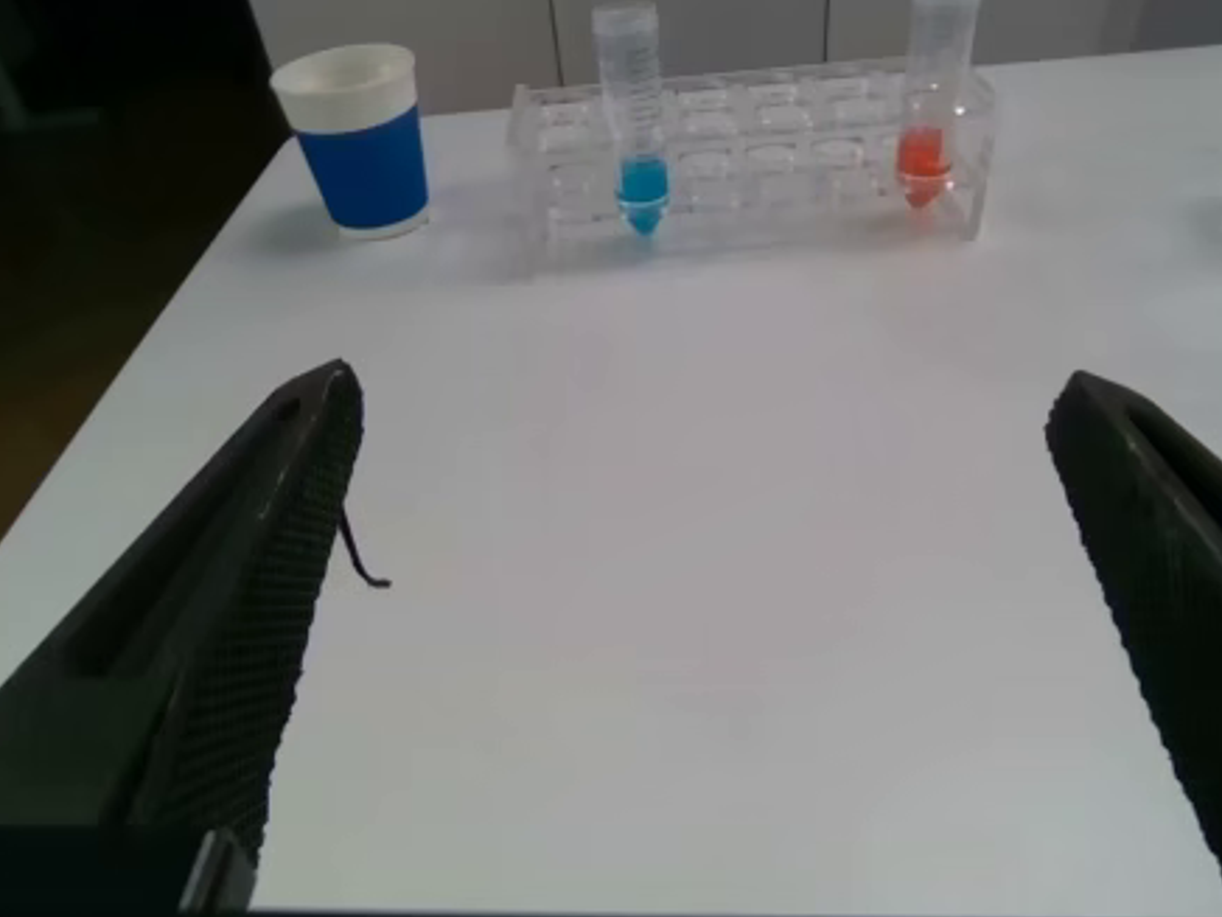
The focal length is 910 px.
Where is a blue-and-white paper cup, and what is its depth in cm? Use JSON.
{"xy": [346, 91], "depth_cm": 46.6}
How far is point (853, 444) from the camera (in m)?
0.360
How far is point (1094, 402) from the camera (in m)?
0.106
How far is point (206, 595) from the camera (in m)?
0.081
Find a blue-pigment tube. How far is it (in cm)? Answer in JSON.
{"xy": [626, 23], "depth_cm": 43.6}
